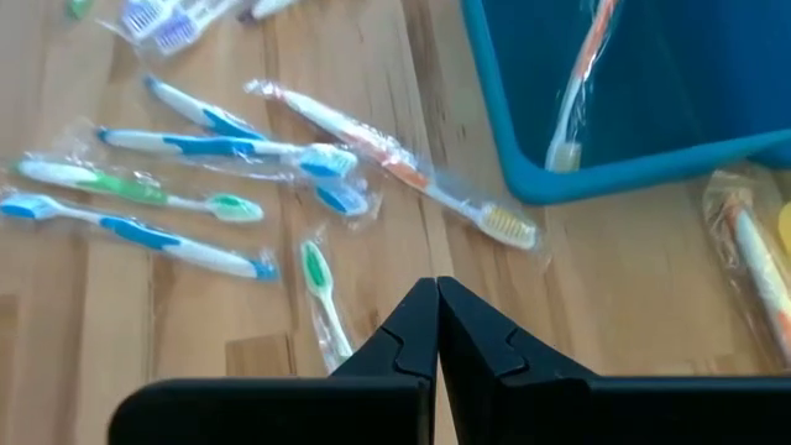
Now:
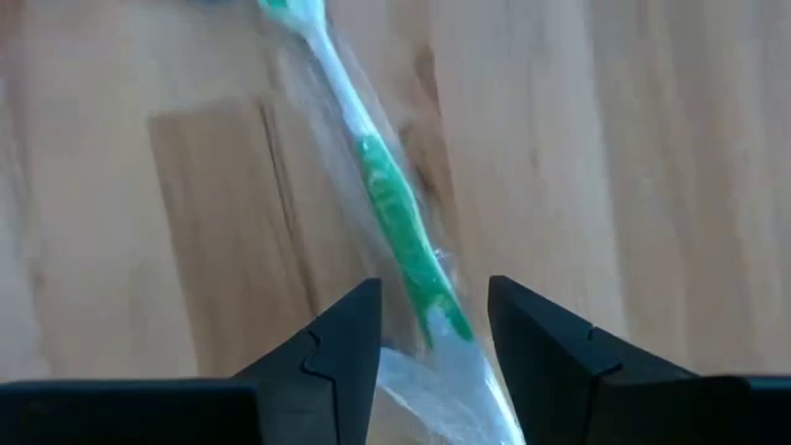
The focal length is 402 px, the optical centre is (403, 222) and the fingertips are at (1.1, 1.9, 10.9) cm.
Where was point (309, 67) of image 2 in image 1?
[321, 318]
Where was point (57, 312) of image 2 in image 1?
out of view
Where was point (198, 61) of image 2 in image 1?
[258, 313]
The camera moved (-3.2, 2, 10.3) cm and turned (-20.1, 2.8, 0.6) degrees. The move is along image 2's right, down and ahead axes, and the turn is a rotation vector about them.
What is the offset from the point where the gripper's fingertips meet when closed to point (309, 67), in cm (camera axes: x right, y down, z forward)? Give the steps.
Same point in image 1: (321, 318)
Lens distortion: small
With the camera's turn undone = (321, 318) rotated by (20.1, -2.8, -0.6) degrees = (302, 176)
Disparity in y = 176 - 67 = 109 px
Pixels from centre = 176 - 222 = -46 px
Depth = (focal length * move down - pixels from centre * move ahead) / disparity = (402 * 2 - (-46) * 10.3) / 109 = (804 - (-473.8)) / 109 = 1277.8 / 109 = 11.7 cm
Right of the camera = (x - centre x) * depth / focal length = (309 - 403) * 11.7 / 402 = -2.7 cm
Down from the camera = (y - centre y) * depth / focal length = (67 - 222) * 11.7 / 402 = -4.5 cm
From the fingertips = (right, down, depth) - fingertips = (-2.7, -4.5, 11.7) - (1.1, 1.9, 10.9) = (-3.8, -6.4, 0.8) cm
Between the fingers? no
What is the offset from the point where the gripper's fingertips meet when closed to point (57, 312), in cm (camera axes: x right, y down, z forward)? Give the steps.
Same point in image 1: out of view, so can't triangulate
Estimated depth ≈ 12.3 cm
Right of the camera ≈ -10.8 cm
Down from the camera ≈ 2.8 cm
From the fingertips = (right, down, depth) - fingertips = (-10.8, 2.8, 12.3) - (1.1, 1.9, 10.9) = (-11.9, 0.9, 1.4) cm
Between the fingers? no
